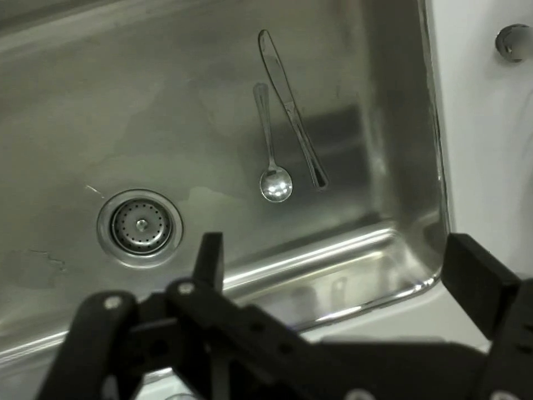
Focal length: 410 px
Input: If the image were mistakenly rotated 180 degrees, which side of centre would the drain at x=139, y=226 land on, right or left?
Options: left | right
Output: right
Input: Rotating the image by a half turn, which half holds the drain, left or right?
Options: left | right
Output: right
